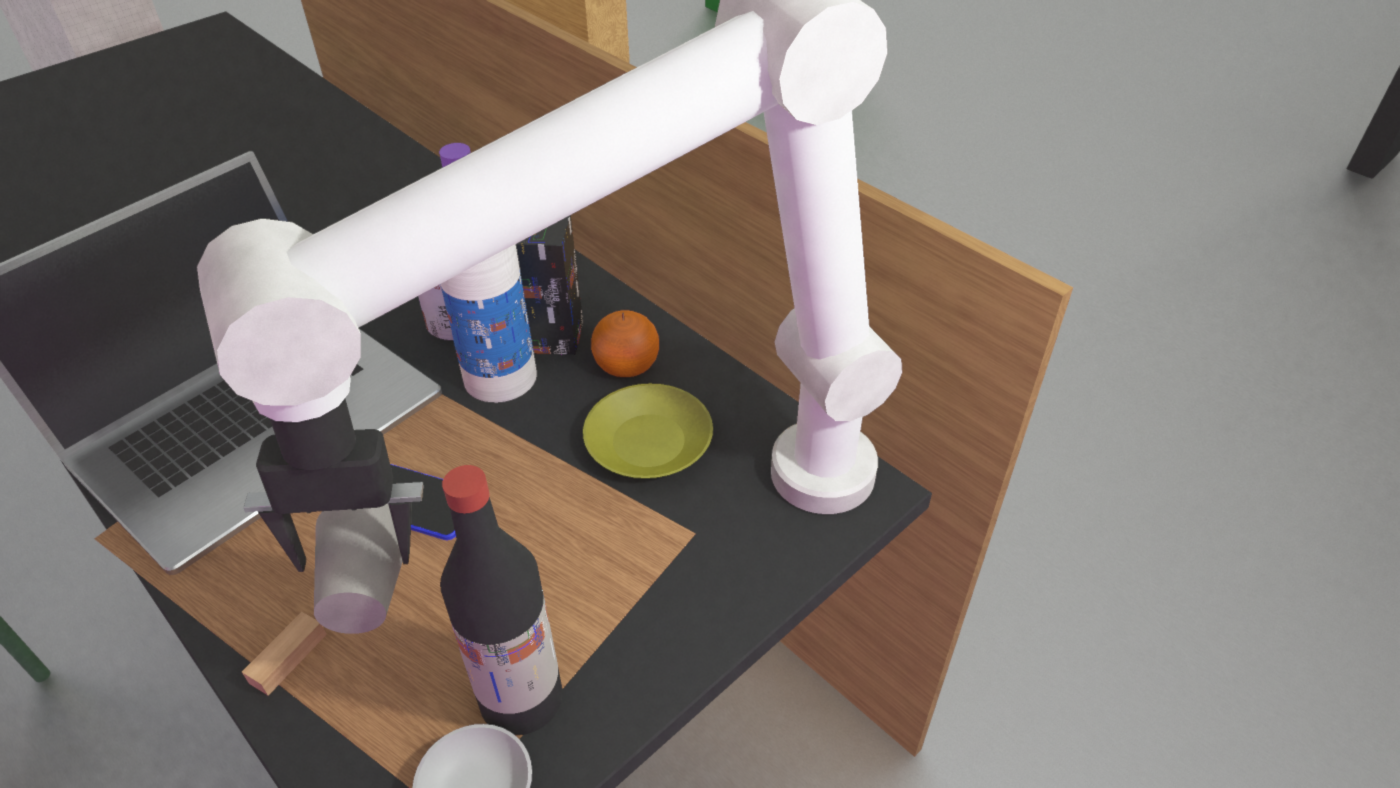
1. Give the depth of the bottle at [498, 612] relative to the camera.
It's about 0.75 m away.
2. the depth at the plate at [647, 430]?
1.14 m or so.
3. How much distance separates the camera from the laptop at [153, 366]?
Roughly 1.14 m.
4. the cup at [355, 568] further than 0.46 m from cam
yes
5. I want to know how far pixel [1350, 415] is from the camera.
Maybe 2.33 m.
6. Based on this photo, what's the distance between pixel [226, 50] and the cup at [355, 568]?
Roughly 1.42 m in a straight line.
7. What margin of depth does pixel [101, 199] have over pixel [344, 275]?
About 0.85 m.
